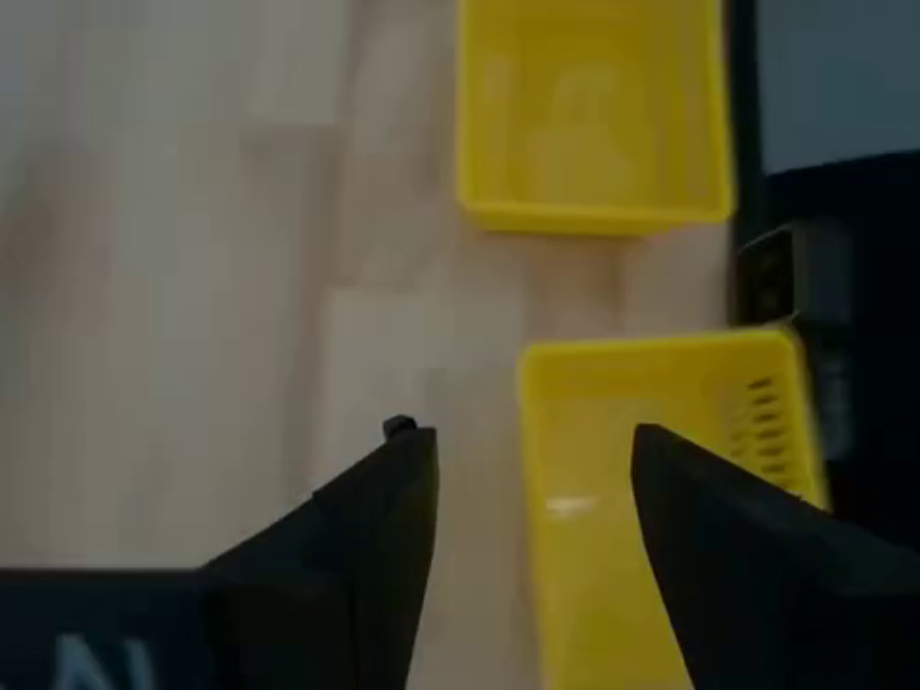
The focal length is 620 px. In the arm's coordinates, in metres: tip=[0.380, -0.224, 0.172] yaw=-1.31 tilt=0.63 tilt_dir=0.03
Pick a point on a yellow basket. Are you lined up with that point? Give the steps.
Yellow basket: pixel (717, 386)
Where the gripper would land, going straight down: (448, 495)
Gap right in the picture ≈ 0.130 m
Gap up in the picture ≈ 0.052 m
Picture right, in the arm's axes = (cos(yaw), sin(yaw)) = (cos(-1.31), sin(-1.31)) = (0.258, -0.966)
Picture up, in the arm's axes = (-sin(yaw), cos(yaw)) = (0.966, 0.258)
Move = gap right × picture right + gap up × picture up = 0.130 × (0.258, -0.966) + 0.052 × (0.966, 0.258) = (0.084, -0.112) m
Goal = tip + move = (0.380, -0.224) + (0.084, -0.112) = (0.464, -0.336) m
Length of the move = √(0.084² + (-0.112)²) = 0.140 m
Lined up (within 0.02 m)? 0.140 ≥ 0.02, so no
